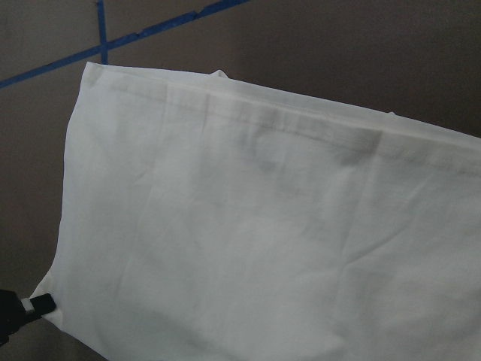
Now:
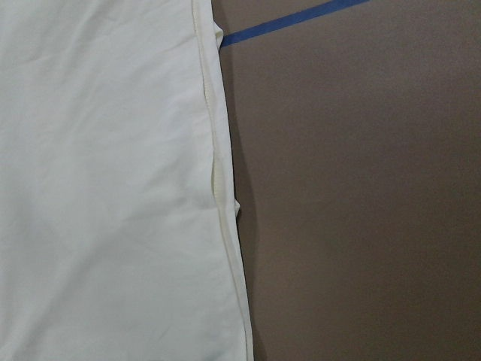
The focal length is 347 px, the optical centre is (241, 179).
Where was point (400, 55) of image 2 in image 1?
[391, 12]
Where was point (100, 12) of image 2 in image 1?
out of view
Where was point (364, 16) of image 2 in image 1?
out of view
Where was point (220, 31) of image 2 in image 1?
out of view
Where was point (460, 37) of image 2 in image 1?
out of view
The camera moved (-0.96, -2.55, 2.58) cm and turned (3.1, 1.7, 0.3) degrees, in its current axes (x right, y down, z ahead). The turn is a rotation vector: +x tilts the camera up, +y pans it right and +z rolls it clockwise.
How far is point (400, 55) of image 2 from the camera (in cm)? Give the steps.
Same point in image 1: (391, 12)
Lens distortion: small
With the camera's turn undone = (391, 12) rotated by (-3.1, -1.7, -0.3) degrees = (375, 36)
Disparity in x = 375 - 400 = -25 px
Pixels from centre = 375 - 241 = 134 px
Depth = (focal length * move right - pixels from centre * move ahead) / disparity = (347 * (-0.96) - 134 * 2.58) / (-25) = (-333.12 - 345.72) / (-25) = -678.84 / (-25) = 27.2 cm
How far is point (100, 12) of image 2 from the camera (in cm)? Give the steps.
Same point in image 1: out of view, so can't triangulate
Estimated depth ≈ 38.7 cm
